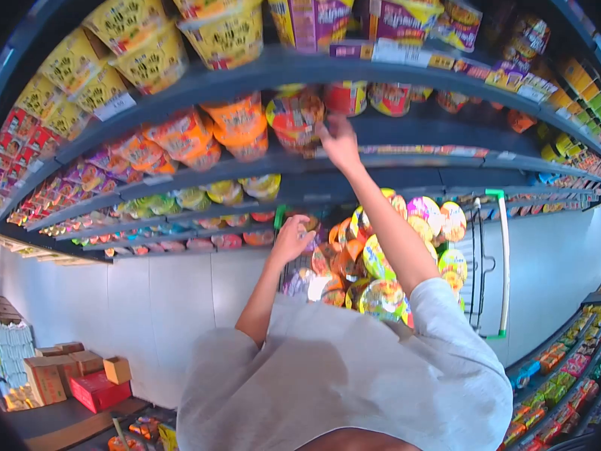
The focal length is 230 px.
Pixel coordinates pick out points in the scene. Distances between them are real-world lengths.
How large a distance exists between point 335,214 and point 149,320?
5.524 feet

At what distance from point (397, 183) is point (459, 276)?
43.7 centimetres

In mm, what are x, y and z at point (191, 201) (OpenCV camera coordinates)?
(-409, -91, 791)

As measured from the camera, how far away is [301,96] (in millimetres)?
499

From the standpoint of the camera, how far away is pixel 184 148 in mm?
449

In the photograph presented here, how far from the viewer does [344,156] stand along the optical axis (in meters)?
0.409

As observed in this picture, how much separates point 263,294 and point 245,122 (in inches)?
14.28

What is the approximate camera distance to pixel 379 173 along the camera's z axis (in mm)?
838

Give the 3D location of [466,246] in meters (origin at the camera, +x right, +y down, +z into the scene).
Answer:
(0.597, 0.073, 0.667)

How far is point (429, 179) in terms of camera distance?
854 millimetres

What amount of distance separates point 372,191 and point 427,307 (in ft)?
0.705

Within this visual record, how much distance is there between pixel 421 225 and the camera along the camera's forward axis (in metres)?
0.670

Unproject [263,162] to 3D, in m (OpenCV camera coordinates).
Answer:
(-0.120, -0.205, 0.730)

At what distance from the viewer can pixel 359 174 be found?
39.7cm

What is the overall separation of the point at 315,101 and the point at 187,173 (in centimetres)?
40.8

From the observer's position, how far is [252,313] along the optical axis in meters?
0.439

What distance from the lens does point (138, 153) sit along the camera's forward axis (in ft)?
1.431
